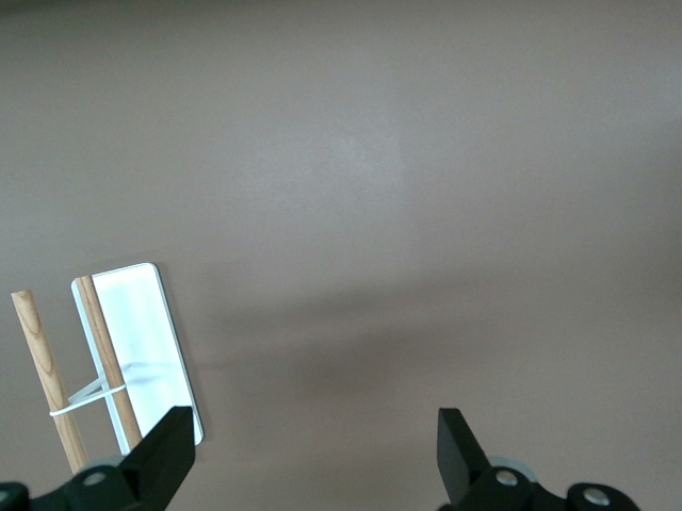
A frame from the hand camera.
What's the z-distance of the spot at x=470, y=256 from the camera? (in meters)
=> It's roughly 0.506 meters from the lens.
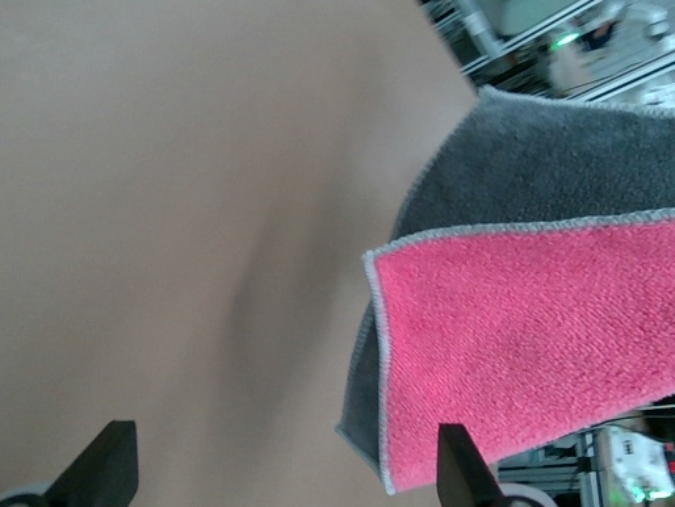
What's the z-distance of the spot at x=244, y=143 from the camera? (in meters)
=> It's roughly 0.637 meters from the lens.
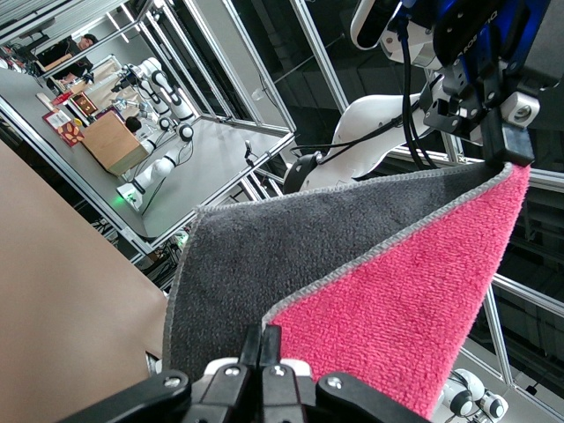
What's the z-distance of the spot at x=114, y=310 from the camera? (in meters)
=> It's roughly 0.894 meters from the lens.
